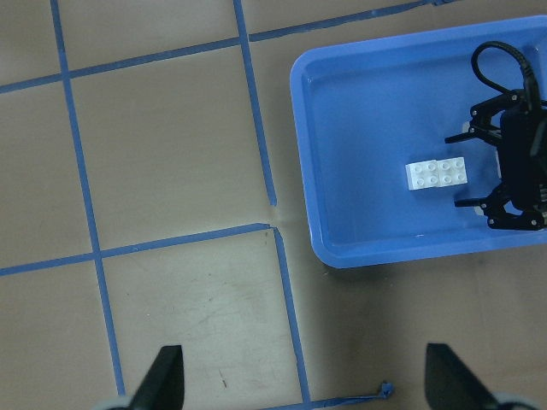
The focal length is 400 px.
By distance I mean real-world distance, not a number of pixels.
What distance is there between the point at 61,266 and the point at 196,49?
0.339 metres

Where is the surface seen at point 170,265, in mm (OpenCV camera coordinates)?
(-140, 80, 520)

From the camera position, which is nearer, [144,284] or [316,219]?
[316,219]

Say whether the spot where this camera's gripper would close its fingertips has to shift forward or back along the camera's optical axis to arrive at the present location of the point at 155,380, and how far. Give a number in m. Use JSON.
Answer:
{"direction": "back", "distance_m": 0.041}

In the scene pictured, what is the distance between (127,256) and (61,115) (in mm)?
208

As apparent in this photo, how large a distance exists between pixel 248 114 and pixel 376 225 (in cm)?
21.8

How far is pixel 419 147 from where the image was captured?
1.639 ft

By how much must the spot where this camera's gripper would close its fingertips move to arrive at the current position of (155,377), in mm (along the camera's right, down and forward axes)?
(-49, -6, -40)

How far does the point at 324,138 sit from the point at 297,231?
4.91 inches

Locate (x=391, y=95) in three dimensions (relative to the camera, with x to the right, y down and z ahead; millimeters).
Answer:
(145, -138, 500)

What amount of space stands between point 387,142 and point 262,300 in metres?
0.258

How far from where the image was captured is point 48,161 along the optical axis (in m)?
0.528

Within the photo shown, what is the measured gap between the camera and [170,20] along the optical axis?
516mm

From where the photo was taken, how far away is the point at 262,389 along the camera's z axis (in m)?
0.514

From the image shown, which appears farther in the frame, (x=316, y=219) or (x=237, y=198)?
(x=237, y=198)

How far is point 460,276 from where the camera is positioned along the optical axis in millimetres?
499

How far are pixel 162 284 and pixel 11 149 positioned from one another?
0.274 meters

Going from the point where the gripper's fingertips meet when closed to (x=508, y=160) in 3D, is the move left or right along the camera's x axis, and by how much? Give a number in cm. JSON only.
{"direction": "right", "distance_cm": 21.8}

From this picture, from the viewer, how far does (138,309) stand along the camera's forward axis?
52.3cm

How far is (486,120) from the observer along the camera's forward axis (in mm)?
430

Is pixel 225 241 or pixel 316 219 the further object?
pixel 225 241

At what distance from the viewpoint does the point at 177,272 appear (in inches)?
20.44

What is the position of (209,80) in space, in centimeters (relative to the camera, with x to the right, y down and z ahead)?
(-8.8, -16.1, 51.4)

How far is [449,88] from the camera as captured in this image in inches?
19.52

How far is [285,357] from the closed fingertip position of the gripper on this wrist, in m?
0.378
